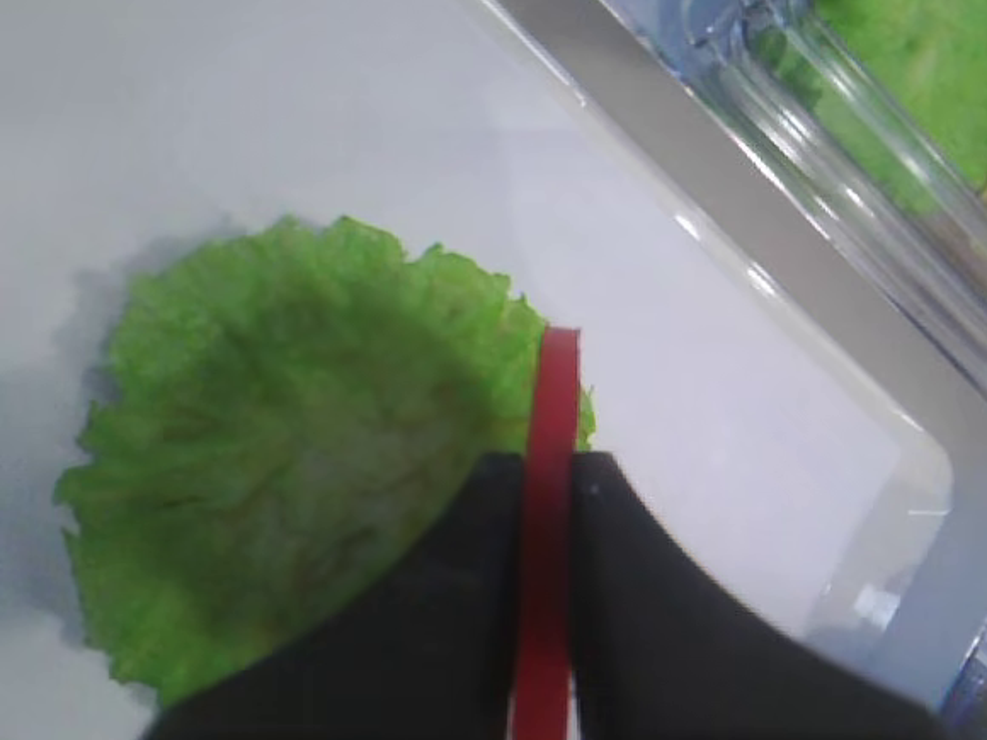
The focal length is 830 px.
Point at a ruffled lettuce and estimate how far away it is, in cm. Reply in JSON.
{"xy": [288, 441], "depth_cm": 18.2}
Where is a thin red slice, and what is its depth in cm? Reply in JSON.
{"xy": [547, 473], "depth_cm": 11.8}
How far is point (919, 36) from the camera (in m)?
0.24
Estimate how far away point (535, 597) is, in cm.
11.0
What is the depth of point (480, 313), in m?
0.20
